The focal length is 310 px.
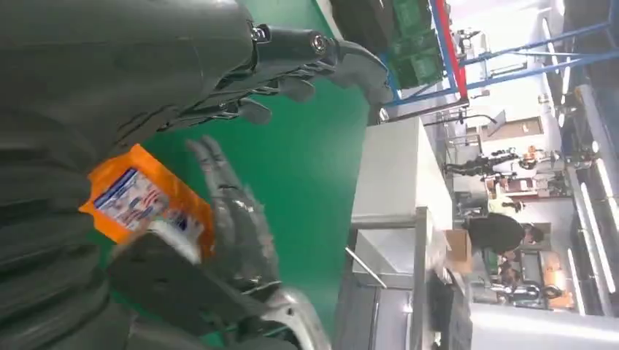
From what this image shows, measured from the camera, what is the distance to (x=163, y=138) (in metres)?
0.344

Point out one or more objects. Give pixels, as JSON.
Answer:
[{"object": "bottle", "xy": [138, 195]}]
